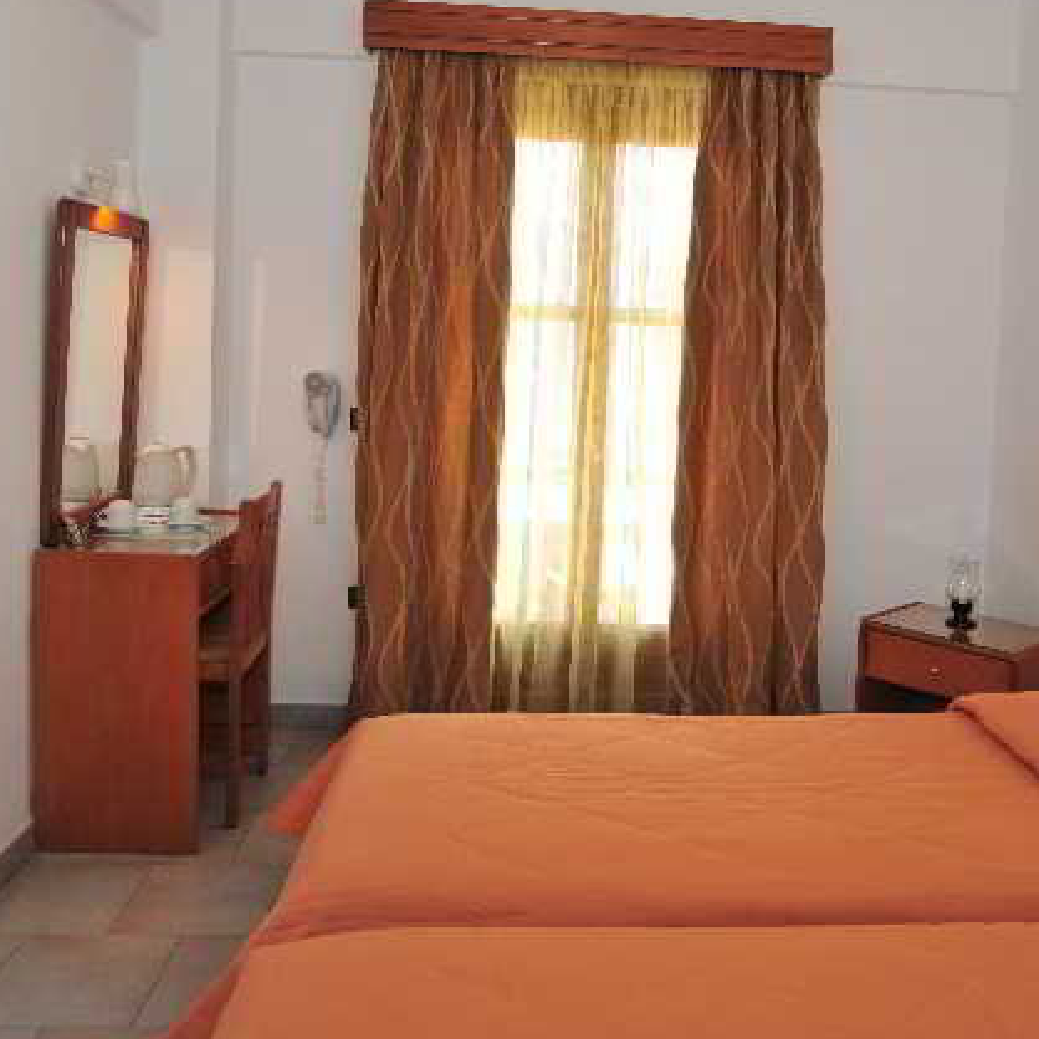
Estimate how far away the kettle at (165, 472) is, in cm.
320.0
